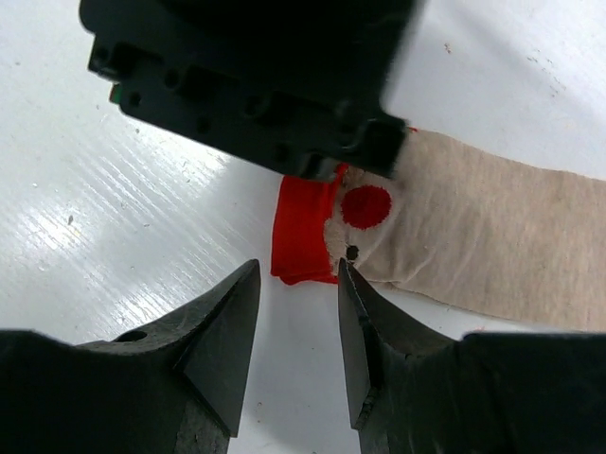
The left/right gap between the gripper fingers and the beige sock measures 9.4cm right.
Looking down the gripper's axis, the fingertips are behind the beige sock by 3.5cm.
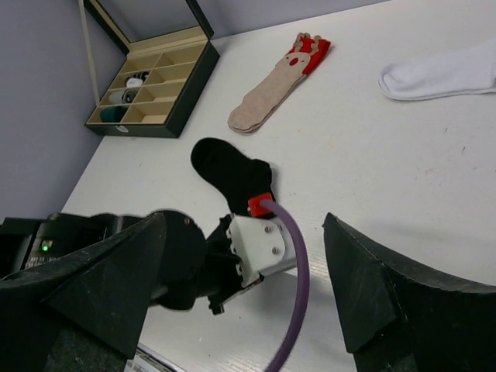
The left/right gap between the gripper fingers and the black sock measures 2.0cm left.
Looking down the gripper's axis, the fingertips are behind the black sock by 25.9cm.
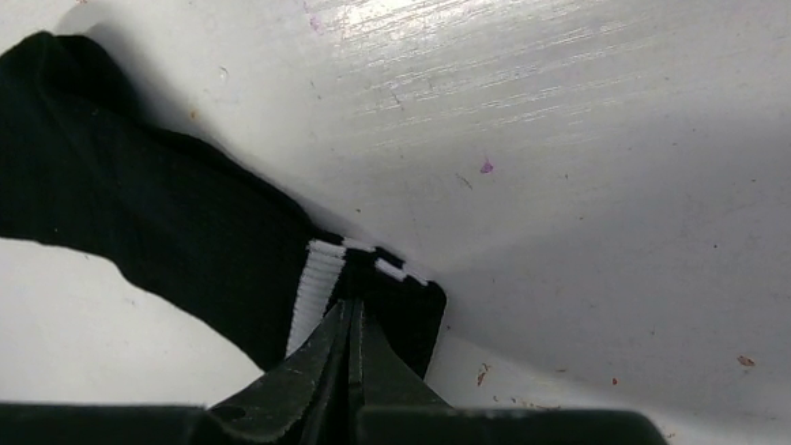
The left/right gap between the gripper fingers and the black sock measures 12.0cm left.
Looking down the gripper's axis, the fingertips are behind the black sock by 7.5cm.
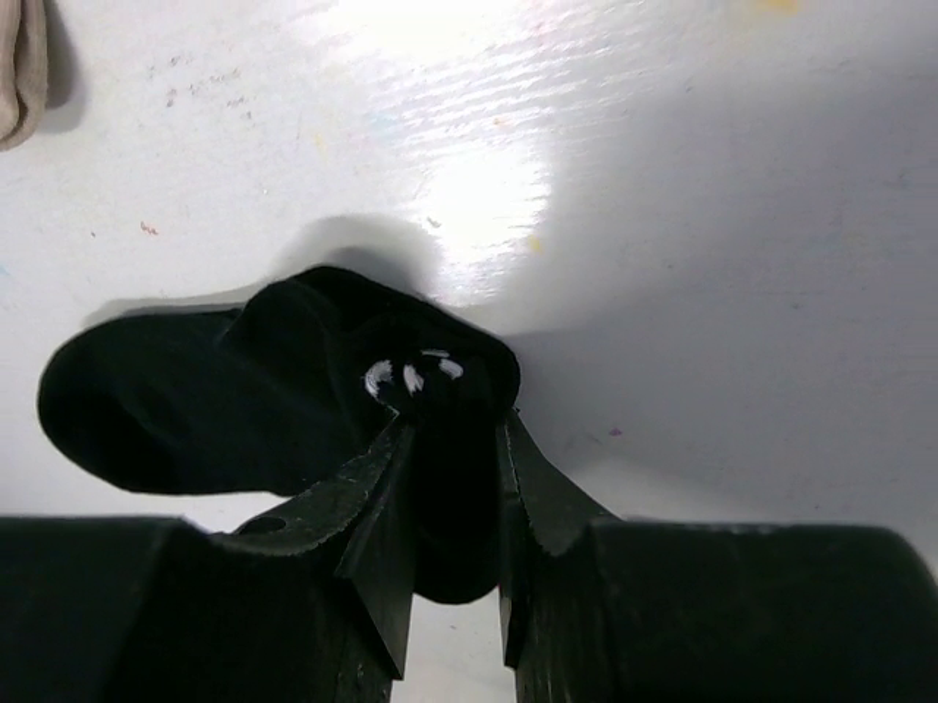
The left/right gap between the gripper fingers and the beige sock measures 11.0cm left.
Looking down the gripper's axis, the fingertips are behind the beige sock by 5.5cm.
